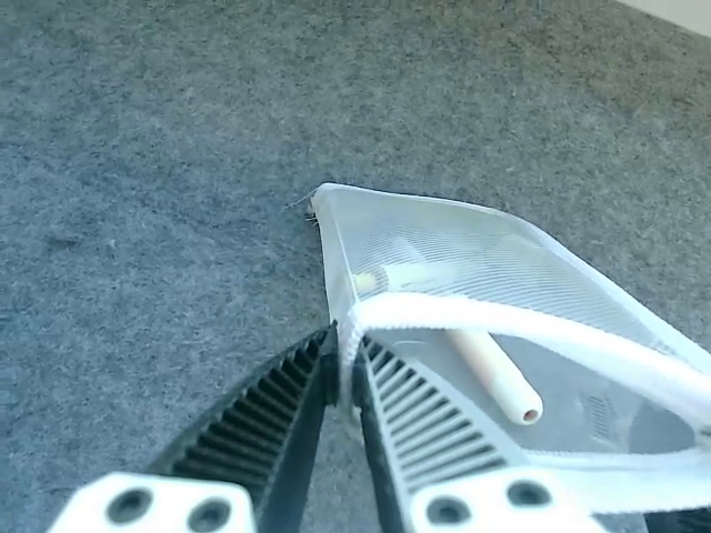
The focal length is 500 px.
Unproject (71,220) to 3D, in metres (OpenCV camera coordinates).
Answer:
(-0.164, -0.027, 0.290)

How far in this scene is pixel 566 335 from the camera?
12.2 centimetres

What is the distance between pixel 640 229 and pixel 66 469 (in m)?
0.364

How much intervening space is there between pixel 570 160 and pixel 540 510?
312mm

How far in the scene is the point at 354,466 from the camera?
0.268 meters

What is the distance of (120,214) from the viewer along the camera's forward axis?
11.59 inches

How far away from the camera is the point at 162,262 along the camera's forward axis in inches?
11.37

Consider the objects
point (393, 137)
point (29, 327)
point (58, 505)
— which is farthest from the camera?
point (393, 137)

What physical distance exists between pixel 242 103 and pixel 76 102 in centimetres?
10.1

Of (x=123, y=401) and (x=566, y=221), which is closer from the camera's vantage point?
(x=123, y=401)

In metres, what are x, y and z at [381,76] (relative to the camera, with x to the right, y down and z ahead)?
(0.017, -0.131, 0.343)

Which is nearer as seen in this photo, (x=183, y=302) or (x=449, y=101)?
(x=183, y=302)

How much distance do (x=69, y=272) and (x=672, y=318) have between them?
1.183ft

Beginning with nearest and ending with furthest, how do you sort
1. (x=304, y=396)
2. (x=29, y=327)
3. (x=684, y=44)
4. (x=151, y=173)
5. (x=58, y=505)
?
(x=304, y=396), (x=58, y=505), (x=29, y=327), (x=151, y=173), (x=684, y=44)

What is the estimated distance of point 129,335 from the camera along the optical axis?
27.5 centimetres

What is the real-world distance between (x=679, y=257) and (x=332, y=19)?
282mm

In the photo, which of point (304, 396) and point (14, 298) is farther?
point (14, 298)

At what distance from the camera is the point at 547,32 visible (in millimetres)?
369

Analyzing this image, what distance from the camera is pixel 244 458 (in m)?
0.089

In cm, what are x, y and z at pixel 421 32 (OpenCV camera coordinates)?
(4.6, -16.6, 35.7)

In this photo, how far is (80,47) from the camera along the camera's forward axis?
12.76 inches

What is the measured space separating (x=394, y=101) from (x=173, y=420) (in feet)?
0.783

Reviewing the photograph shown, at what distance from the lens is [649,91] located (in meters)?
0.364
